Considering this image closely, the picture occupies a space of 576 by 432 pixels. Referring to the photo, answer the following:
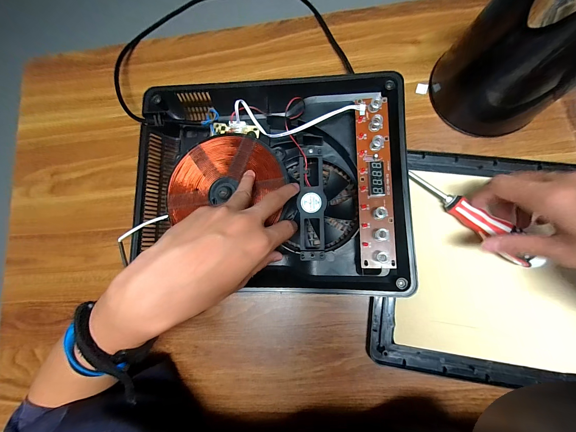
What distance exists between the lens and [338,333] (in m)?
0.325

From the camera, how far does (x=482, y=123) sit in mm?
340

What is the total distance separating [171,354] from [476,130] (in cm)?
53.1

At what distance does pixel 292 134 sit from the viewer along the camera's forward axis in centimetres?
31.8

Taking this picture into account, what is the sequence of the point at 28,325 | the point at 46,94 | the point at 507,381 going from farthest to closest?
the point at 46,94
the point at 28,325
the point at 507,381

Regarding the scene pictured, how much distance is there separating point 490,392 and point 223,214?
1.255 feet

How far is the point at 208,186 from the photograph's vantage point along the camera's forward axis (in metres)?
0.318

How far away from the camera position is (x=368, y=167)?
0.300 metres

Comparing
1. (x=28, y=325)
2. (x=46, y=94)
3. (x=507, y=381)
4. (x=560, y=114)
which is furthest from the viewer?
(x=46, y=94)

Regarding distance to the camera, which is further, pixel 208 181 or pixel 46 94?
pixel 46 94

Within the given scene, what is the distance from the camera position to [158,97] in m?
0.344

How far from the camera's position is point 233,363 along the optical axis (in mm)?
335

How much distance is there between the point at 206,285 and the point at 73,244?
32.0 cm

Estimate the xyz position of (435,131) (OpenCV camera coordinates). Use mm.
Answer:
(206, -117, 345)

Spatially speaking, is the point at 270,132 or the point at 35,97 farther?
the point at 35,97

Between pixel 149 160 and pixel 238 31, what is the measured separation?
0.846 feet

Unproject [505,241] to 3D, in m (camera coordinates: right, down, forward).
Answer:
(0.221, 0.026, 0.252)

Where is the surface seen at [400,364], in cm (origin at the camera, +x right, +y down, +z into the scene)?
(14.1, 18.6, 31.0)

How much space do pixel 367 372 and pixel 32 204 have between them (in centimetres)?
55.8

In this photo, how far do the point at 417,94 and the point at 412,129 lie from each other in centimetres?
5.5

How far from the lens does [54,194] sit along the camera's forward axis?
15.34 inches

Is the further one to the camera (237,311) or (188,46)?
(188,46)

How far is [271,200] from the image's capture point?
0.247 meters
